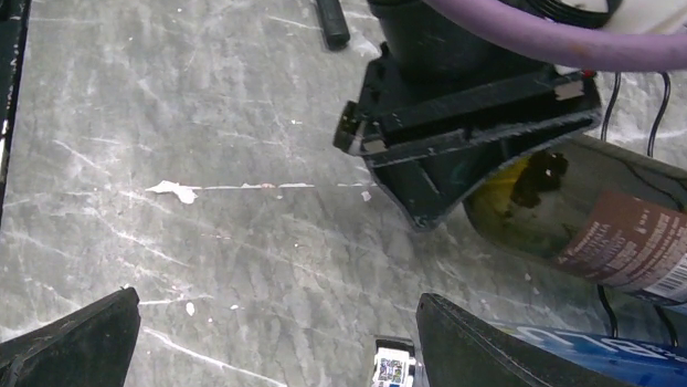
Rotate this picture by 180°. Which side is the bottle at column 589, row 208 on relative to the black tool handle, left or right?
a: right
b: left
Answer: b
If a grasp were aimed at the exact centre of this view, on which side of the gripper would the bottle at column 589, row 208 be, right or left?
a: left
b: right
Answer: b
